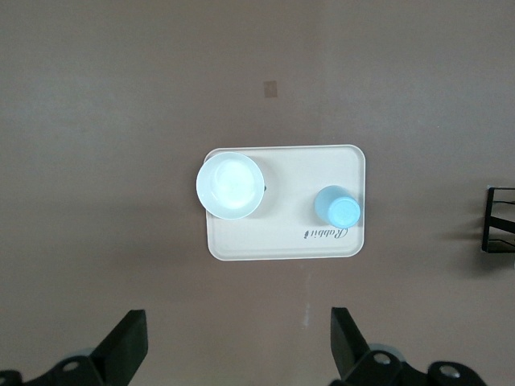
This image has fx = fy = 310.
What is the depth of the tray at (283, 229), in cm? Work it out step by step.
Real span ≈ 21.9 cm
Edges: (284, 147), (287, 258)
Span in pixels = √((287 − 284)² + (258 − 147)²) = 111 px
Distance from the camera = focal length × real span ÷ span in pixels = 310 × 21.9 ÷ 111 = 61.2 cm
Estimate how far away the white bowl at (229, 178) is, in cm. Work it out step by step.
Real span ≈ 12.0 cm
Edges: (196, 185), (264, 185)
Span in pixels = 264 − 196 = 68 px
Distance from the camera = focal length × real span ÷ span in pixels = 310 × 12.0 ÷ 68 = 54.7 cm
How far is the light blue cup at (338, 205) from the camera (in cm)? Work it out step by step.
Real span ≈ 6.3 cm
Edges: (324, 220), (350, 194)
Span in pixels = √((350 − 324)² + (220 − 194)²) = 37 px
Distance from the camera = focal length × real span ÷ span in pixels = 310 × 6.3 ÷ 37 = 52.8 cm
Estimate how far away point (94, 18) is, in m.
0.556
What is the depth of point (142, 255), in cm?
62.2
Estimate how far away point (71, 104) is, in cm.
57.8
